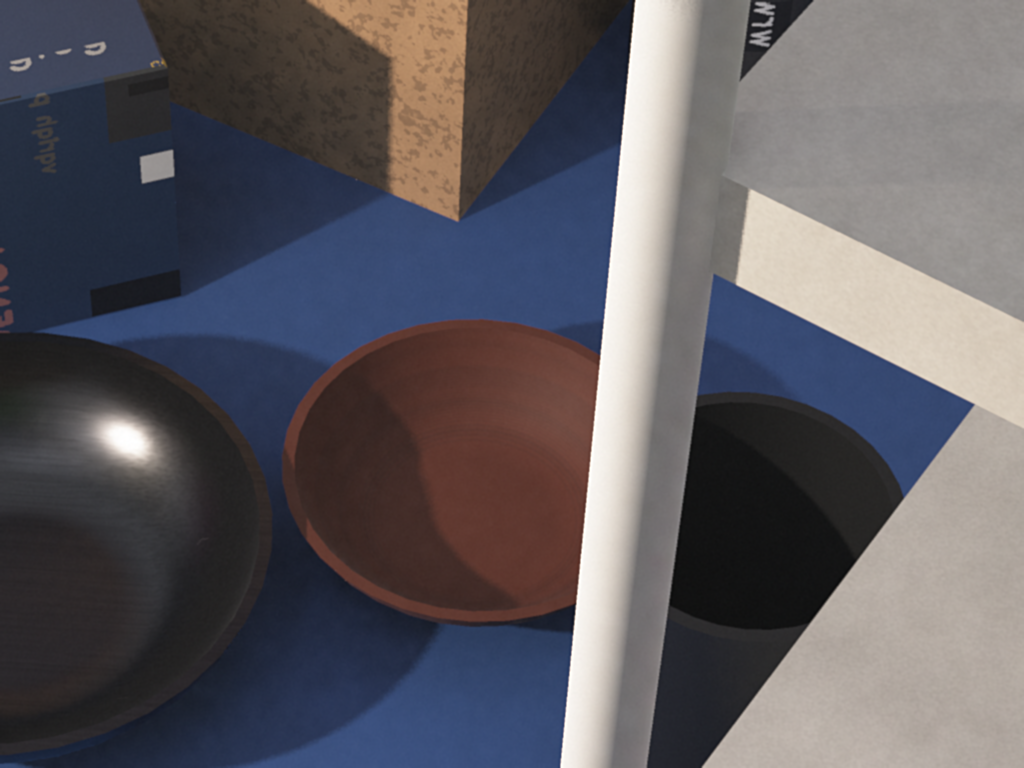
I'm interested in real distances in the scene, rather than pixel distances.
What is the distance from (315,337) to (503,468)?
0.222 feet

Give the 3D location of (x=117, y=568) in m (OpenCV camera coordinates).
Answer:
(-0.096, 0.045, 0.742)

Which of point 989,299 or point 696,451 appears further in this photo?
point 696,451

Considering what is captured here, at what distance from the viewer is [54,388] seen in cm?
75.8

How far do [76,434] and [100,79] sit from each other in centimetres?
8.9

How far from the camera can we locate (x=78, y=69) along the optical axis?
0.741m

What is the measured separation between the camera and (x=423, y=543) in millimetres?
751

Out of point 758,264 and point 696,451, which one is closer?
point 758,264

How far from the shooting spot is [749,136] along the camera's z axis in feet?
1.147

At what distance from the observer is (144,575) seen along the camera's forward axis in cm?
74.1

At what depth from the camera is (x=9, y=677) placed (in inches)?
28.31

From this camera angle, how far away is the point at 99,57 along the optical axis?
0.744 m

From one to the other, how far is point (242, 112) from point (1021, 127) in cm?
51.0

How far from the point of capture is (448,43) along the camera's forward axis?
0.783 meters

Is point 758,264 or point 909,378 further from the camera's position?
point 909,378

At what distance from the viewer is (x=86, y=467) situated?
0.757 metres

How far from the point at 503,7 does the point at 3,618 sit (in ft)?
0.676

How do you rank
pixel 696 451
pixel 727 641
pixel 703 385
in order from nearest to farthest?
pixel 727 641 → pixel 696 451 → pixel 703 385

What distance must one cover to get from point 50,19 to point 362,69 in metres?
0.092

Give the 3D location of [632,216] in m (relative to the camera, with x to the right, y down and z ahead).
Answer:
(0.014, -0.019, 0.349)

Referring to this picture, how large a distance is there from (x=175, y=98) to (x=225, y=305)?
78 mm

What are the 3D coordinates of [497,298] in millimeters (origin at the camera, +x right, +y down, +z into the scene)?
(-4, -23, 811)

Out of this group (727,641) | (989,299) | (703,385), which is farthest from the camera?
(703,385)
